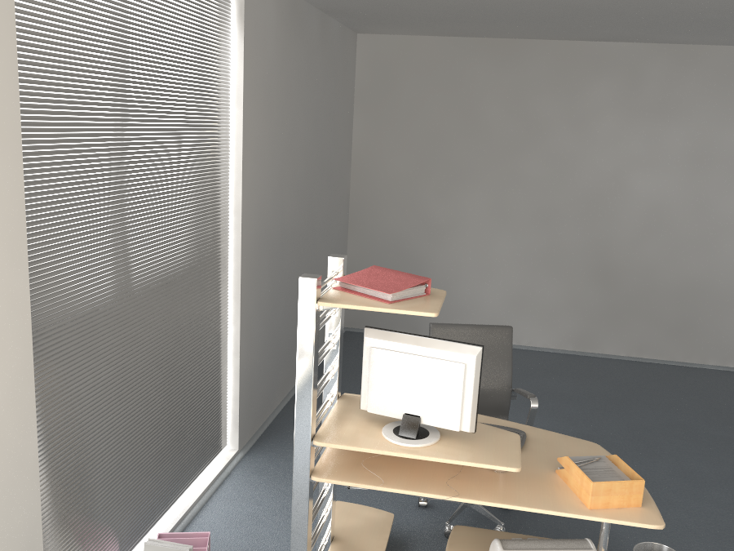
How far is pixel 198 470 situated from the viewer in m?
4.23

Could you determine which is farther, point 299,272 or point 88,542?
point 299,272

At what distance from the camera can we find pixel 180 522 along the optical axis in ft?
12.6

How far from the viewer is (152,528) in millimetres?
3673

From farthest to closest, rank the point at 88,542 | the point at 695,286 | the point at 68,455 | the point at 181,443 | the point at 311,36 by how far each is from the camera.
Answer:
1. the point at 695,286
2. the point at 311,36
3. the point at 181,443
4. the point at 88,542
5. the point at 68,455

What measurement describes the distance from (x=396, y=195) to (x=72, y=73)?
480 centimetres

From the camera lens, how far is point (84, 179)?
9.28 feet

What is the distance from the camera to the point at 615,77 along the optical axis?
263 inches

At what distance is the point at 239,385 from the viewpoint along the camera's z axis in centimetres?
458

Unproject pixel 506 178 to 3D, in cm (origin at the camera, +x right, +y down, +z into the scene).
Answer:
(135, -94, 705)

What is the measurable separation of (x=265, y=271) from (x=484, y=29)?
303 centimetres

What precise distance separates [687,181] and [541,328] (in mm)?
1937

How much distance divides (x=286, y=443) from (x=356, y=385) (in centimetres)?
126

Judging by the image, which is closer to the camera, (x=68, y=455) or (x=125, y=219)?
(x=68, y=455)

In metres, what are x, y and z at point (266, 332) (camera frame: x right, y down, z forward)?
(-0.70, 0.40, 5.04)

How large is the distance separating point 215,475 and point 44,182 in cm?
233

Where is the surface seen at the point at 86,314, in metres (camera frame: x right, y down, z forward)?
(-1.13, 0.16, 2.91)

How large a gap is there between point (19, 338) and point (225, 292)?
2.03m

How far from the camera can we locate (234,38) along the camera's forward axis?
4158mm

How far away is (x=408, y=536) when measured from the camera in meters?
3.88

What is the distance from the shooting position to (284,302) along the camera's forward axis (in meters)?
5.40

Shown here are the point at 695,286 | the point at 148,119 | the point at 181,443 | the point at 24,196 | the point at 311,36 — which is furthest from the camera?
the point at 695,286
